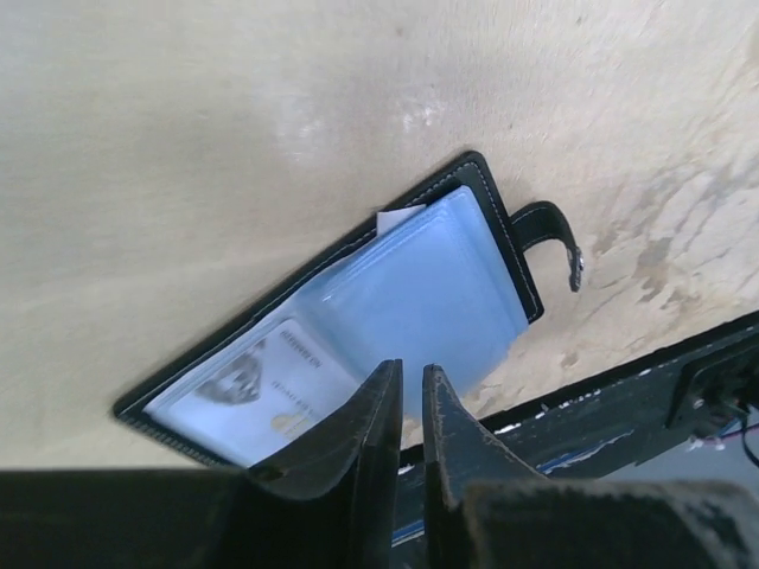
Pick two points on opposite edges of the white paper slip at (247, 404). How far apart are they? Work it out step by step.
True size ~ 6.0 cm
Opposite edges: (196, 440), (325, 350)
Apparent size = sqrt((325 - 196)**2 + (440 - 350)**2) = 157 px
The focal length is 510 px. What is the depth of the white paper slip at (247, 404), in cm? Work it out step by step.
Distance = focal length * true size / apparent size = 510 * 6.0 / 157 = 19.5 cm
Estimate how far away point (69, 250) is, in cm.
14.1
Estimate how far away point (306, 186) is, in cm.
16.4
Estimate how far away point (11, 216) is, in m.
0.13
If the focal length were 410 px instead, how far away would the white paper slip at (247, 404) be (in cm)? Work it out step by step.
Distance = focal length * true size / apparent size = 410 * 6.0 / 157 = 15.7 cm
